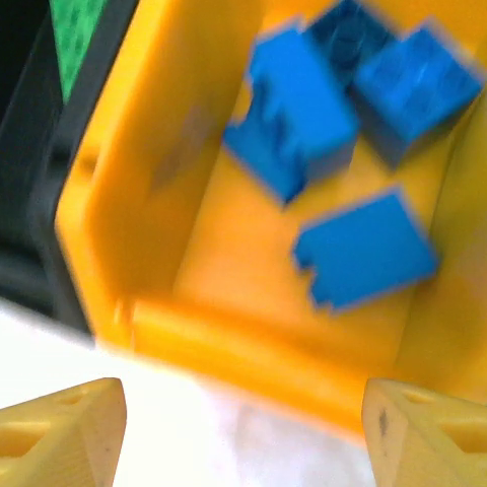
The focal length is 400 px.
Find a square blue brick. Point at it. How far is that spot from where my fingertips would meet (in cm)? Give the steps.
Where the fingertips would meet: pixel (244, 398), depth ≈ 9.3 cm
Square blue brick: pixel (414, 85), depth ≈ 13.4 cm
Forward = object depth - fingertip depth = 13.4 - 9.3 = 4.1 cm
Right of the fingertips ≈ 5.8 cm
Down from the fingertips ≈ -9.0 cm
Straight-line distance = sqrt(forward^2 + right^2 + down^2) = sqrt(4.1^2 + 5.8^2 + (-9.0)^2) = 11.5 cm
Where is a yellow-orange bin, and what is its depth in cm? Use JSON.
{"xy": [177, 244], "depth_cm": 16.8}
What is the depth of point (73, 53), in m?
0.186
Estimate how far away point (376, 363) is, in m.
0.160
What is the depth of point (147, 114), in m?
0.121
